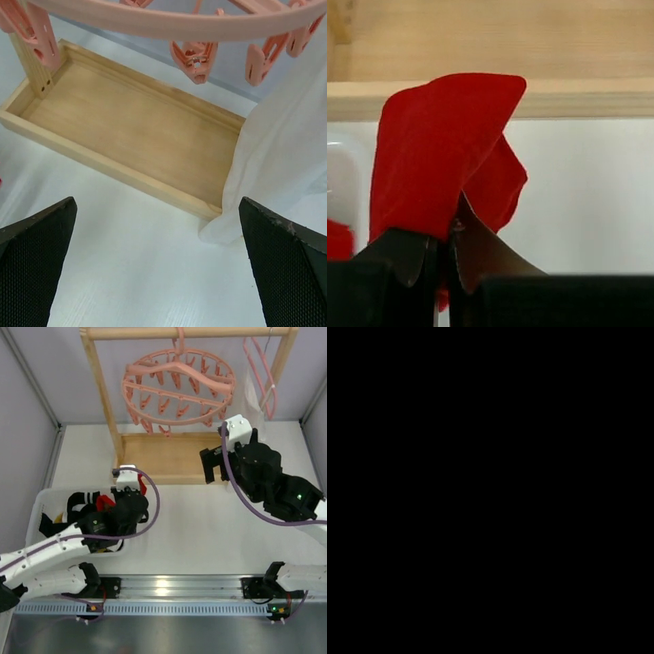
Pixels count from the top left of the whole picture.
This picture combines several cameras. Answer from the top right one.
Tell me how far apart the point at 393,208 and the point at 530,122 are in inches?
12.87

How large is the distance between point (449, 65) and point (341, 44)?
0.121 m

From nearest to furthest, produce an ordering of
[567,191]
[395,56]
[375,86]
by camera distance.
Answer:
[375,86]
[567,191]
[395,56]

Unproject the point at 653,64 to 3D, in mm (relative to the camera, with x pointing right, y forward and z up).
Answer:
(171, 452, 105)

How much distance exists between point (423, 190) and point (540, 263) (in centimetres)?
27.9

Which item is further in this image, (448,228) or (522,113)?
(522,113)

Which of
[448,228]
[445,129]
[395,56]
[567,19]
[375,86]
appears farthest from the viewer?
[567,19]

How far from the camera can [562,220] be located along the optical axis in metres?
0.386

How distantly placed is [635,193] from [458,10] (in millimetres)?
270

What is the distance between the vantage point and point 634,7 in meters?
0.479

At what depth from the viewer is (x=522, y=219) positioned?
1.255 feet

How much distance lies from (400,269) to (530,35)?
416 millimetres

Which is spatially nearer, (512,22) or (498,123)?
(498,123)

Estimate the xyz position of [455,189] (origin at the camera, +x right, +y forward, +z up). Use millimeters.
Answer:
(-10, 114, -7)

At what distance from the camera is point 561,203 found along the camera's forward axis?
15.41 inches

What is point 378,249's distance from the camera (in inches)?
3.36

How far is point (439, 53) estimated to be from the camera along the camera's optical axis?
1.433 feet

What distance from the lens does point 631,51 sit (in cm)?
45.7

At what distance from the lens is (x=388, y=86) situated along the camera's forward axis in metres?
0.365

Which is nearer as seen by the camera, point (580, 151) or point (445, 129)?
point (445, 129)

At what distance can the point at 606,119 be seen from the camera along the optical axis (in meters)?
0.428

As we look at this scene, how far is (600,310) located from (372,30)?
0.459 m

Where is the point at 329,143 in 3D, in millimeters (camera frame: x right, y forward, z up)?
(-115, 283, 15)
